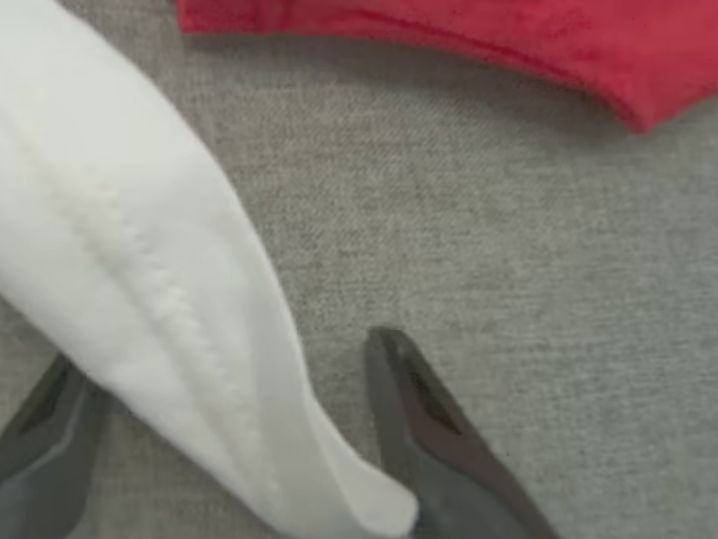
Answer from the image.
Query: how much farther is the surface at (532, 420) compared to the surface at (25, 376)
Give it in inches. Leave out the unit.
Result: 0.8
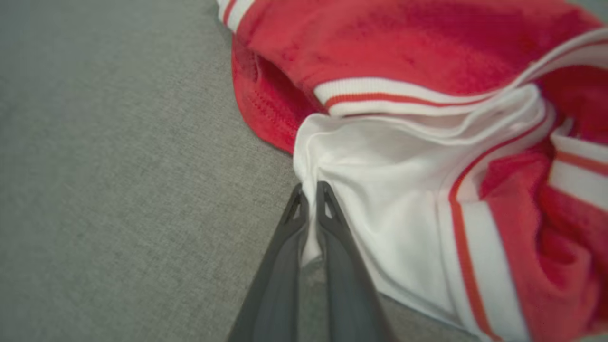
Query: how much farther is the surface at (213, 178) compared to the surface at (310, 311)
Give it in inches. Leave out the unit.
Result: 1.3
